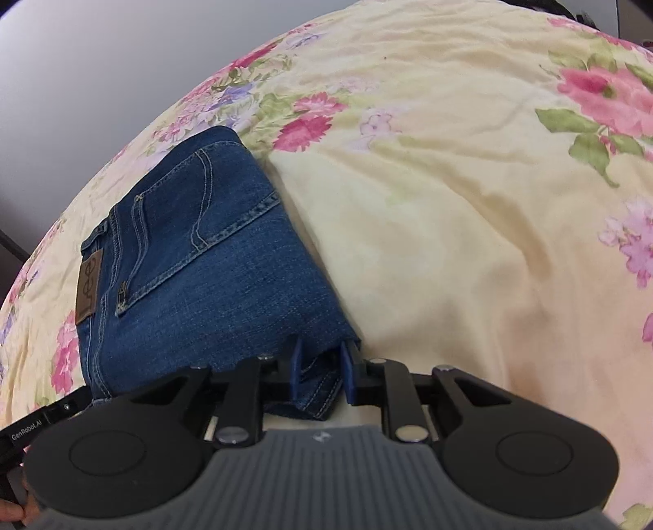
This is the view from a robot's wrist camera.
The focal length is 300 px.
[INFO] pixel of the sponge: No sponge in this image.
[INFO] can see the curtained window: No.
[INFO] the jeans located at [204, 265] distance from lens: 0.180 m.
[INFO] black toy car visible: No.
